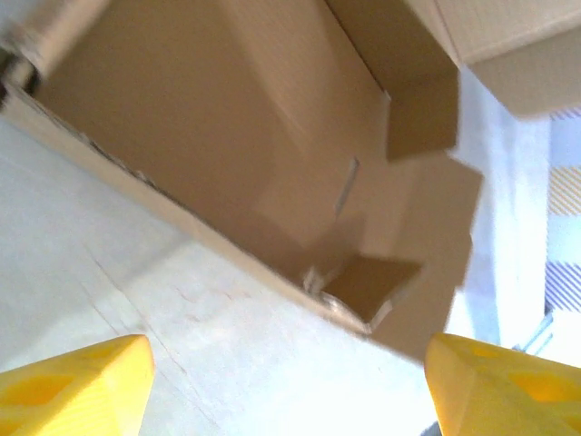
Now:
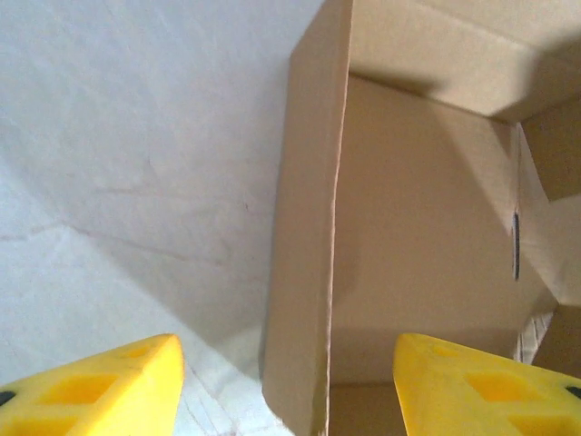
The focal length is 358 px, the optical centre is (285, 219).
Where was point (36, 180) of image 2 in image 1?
out of view
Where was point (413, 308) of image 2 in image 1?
[309, 214]
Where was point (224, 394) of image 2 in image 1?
[133, 287]
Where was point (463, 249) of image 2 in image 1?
[350, 167]
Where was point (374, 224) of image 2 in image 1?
[282, 132]
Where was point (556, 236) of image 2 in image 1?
[412, 167]
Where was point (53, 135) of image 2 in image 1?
out of view
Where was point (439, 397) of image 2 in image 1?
on the gripper
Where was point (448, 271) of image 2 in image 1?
[337, 184]
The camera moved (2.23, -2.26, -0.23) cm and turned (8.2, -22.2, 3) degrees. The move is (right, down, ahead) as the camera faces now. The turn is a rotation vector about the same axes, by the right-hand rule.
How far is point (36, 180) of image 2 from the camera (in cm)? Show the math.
In image 1: out of view, so can't triangulate
Estimated depth ≈ 12.5 cm
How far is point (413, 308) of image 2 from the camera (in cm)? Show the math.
In image 1: (309, 214)
Lens distortion: small
Corrected for the turn = (309, 214) rotated by (-8.2, 22.2, -3) degrees = (462, 263)
Disparity in x = 462 − 413 = 49 px
Pixels from centre = 462 − 285 = 177 px
Depth = (focal length × move right − pixels from centre × move ahead) ÷ disparity = (358 × 2.23 − 177 × (-0.23)) ÷ 49 = (798.34 − (-40.71)) ÷ 49 = 839.05 ÷ 49 = 17.1 cm
